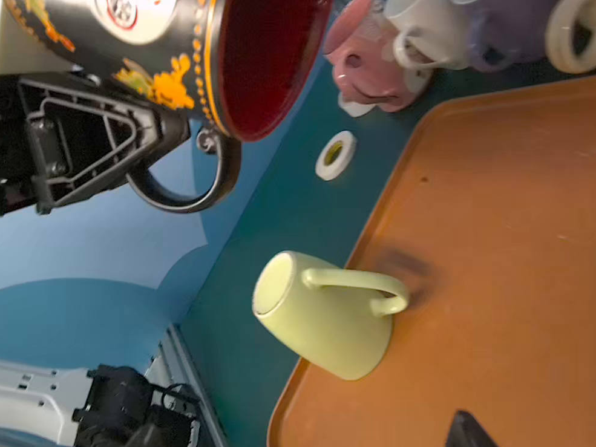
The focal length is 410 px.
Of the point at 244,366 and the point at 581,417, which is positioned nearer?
the point at 581,417

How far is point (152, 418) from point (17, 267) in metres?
0.405

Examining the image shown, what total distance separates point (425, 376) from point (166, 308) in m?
0.609

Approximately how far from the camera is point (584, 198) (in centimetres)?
28.2

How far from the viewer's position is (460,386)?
28.7cm

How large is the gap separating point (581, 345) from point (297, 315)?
183mm

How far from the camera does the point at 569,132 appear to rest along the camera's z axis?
1.033ft

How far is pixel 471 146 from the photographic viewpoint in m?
0.387

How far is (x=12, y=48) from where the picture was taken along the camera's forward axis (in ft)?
0.647

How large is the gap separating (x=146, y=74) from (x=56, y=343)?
74.4cm

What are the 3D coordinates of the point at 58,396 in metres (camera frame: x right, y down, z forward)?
(-0.257, 0.172, 0.427)

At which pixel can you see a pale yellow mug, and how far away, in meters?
[327, 313], 0.330 meters

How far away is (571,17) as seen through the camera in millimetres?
283

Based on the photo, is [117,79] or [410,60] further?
[410,60]

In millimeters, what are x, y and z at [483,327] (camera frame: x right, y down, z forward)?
(130, 68, 294)

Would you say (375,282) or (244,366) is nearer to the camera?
(375,282)

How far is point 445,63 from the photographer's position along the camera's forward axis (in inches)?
17.94

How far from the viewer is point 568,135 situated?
31.3cm
